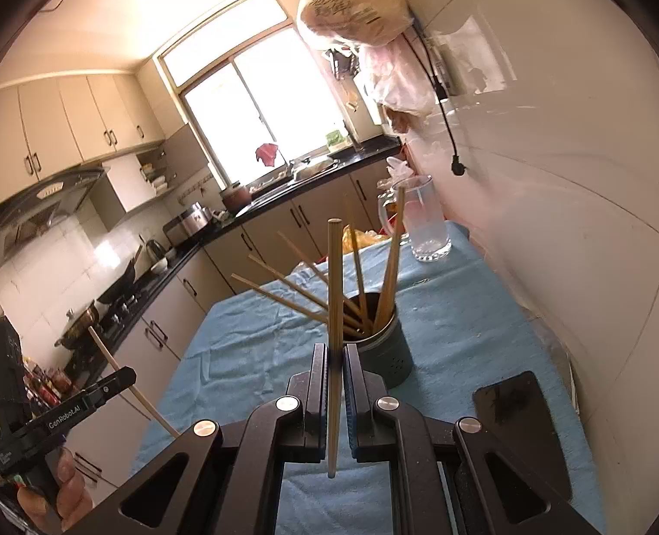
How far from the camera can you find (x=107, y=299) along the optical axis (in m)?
1.12

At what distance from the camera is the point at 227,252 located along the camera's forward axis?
171.5 cm

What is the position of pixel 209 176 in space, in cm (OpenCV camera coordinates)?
(-100.2, -77.4, 198.3)

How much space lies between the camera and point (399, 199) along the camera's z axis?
250 millimetres

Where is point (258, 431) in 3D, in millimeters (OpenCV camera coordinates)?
(-20, 46, 62)

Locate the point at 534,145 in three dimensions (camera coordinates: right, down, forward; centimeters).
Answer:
(29.9, -18.5, 27.3)

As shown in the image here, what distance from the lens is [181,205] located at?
209.9 cm

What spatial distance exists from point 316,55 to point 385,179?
120.9cm

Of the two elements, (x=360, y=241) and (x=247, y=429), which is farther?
(x=360, y=241)

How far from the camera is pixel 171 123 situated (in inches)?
68.29

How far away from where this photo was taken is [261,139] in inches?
75.65

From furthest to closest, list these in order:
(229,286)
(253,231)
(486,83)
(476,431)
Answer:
(229,286), (253,231), (486,83), (476,431)

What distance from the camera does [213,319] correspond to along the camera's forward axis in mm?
678

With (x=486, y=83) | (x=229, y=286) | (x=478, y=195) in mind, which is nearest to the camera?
(x=486, y=83)

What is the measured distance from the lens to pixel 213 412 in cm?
37.6

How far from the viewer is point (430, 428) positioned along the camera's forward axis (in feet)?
0.22

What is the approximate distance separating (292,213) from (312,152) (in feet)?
2.22

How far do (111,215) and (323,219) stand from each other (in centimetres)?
149.1

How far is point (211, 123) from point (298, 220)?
1270 mm

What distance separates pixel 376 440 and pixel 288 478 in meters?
0.27

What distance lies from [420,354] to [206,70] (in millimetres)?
2482

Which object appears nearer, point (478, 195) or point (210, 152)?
point (478, 195)

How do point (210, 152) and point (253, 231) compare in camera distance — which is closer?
point (253, 231)
